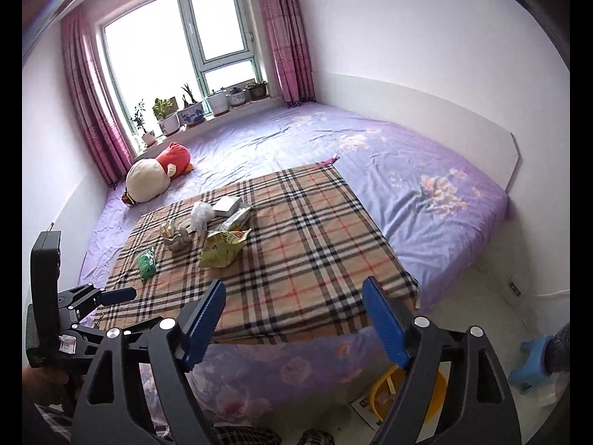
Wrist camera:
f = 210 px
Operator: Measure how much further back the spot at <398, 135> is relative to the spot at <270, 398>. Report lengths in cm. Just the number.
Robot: 67.8
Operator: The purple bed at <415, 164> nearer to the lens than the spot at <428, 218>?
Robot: No.
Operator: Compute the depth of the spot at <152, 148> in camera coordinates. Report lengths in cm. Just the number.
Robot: 147.5
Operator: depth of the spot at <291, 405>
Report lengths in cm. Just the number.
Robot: 39.2
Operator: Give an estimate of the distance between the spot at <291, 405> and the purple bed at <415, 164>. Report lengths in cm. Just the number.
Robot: 105.4
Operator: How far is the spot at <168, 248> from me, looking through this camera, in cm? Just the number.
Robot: 34.6
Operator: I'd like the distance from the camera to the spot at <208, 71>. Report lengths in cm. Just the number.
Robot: 144.1
